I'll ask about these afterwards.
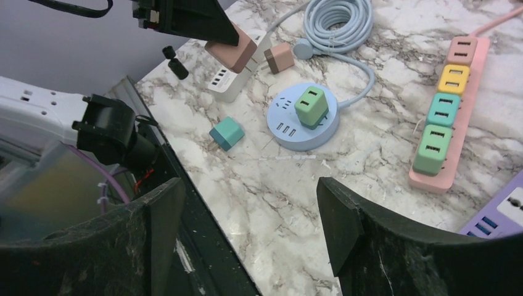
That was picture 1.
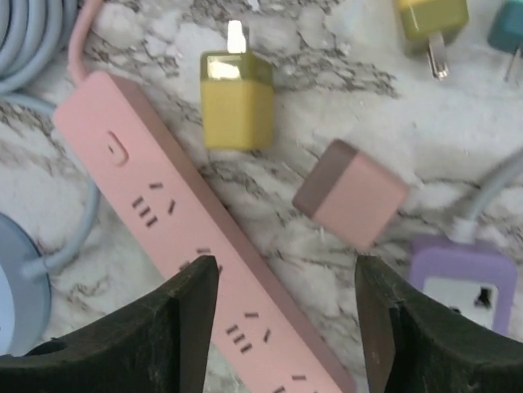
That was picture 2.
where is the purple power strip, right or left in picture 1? Right
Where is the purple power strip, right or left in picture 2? Right
